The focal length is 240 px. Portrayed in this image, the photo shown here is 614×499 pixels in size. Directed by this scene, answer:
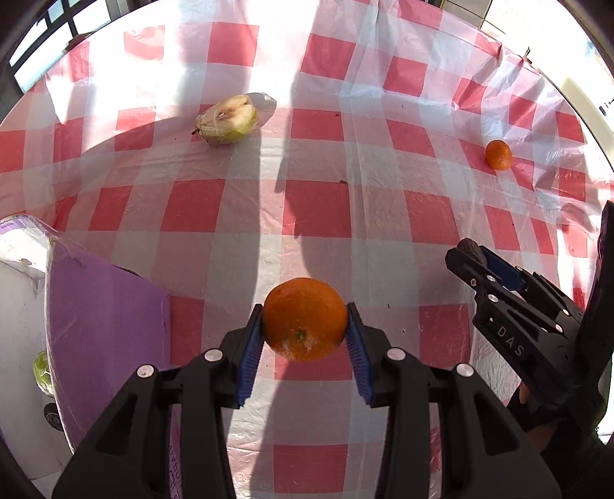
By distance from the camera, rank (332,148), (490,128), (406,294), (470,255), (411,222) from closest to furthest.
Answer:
(470,255) → (406,294) → (411,222) → (332,148) → (490,128)

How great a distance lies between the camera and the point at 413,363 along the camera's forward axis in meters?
0.070

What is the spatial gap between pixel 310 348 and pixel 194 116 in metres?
0.277

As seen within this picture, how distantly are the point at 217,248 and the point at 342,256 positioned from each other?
101 mm

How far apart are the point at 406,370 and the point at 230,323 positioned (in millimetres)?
133

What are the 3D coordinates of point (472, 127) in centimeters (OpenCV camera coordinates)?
(25.4, -19.1, 25.5)

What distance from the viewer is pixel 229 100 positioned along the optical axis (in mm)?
202

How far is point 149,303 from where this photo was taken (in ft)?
0.425

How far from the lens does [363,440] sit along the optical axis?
13.7 centimetres

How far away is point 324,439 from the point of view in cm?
13.7

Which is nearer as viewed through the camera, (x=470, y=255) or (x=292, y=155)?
(x=470, y=255)

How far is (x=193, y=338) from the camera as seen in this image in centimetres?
15.8

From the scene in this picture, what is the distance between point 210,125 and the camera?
193 millimetres

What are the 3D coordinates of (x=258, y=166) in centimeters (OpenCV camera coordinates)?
(-4.5, -8.3, 21.2)

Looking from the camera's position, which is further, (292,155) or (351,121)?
(351,121)

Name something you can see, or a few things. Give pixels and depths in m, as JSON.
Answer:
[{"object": "red-and-white checked plastic tablecloth", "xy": [315, 207], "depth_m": 0.200}]

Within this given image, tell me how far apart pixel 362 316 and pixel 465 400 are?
12.2 centimetres

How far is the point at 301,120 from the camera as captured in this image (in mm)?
237
